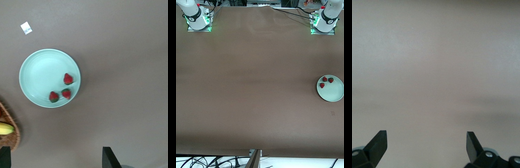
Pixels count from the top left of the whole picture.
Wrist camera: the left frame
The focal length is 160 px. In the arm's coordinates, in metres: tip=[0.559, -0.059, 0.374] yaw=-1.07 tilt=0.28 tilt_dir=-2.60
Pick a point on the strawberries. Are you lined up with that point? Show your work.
Strawberries: at (54, 97)
Spot straight below the gripper: (61, 68)
Gap right in the image ≈ -0.028 m
Gap up in the image ≈ -0.090 m
Image right, in the arm's axes = (cos(yaw), sin(yaw)) = (cos(-1.07), sin(-1.07)) = (0.480, -0.877)
Image up, in the arm's axes = (-sin(yaw), cos(yaw)) = (0.877, 0.480)
Move = gap right × image right + gap up × image up = -0.028 × (0.480, -0.877) + (-0.090) × (0.877, 0.480) = (-0.092, -0.019) m
Goal = tip + move = (0.559, -0.059) + (-0.092, -0.019) = (0.467, -0.078) m
Length of the move = √((-0.092)² + (-0.019)²) = 0.094 m
Lined up (within 0.02 m)? 0.094 ≥ 0.02, so no
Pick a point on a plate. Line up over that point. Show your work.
Plate: at (39, 73)
Spot straight below the gripper: (61, 68)
Gap right in the image ≈ -0.074 m
Gap up in the image ≈ -0.012 m
Image right, in the arm's axes = (cos(yaw), sin(yaw)) = (cos(-1.07), sin(-1.07)) = (0.480, -0.877)
Image up, in the arm's axes = (-sin(yaw), cos(yaw)) = (0.877, 0.480)
Move = gap right × image right + gap up × image up = -0.074 × (0.480, -0.877) + (-0.012) × (0.877, 0.480) = (-0.046, 0.059) m
Goal = tip + move = (0.559, -0.059) + (-0.046, 0.059) = (0.513, 0.000) m
Length of the move = √((-0.046)² + 0.059²) = 0.075 m
Lined up before moving (within 0.02 m)? 0.075 ≥ 0.02, so no
